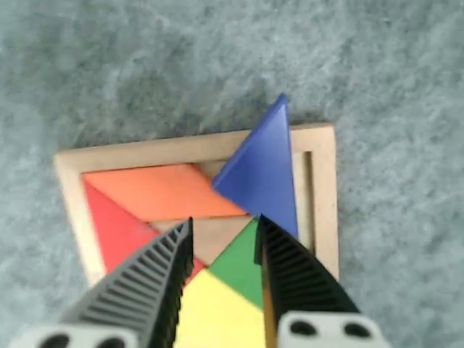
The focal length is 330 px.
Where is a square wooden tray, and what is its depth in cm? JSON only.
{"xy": [180, 144], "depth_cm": 14.0}
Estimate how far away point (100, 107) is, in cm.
14.5
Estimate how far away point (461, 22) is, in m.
0.120
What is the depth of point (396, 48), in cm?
12.7
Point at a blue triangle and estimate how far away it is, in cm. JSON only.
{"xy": [260, 162], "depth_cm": 13.1}
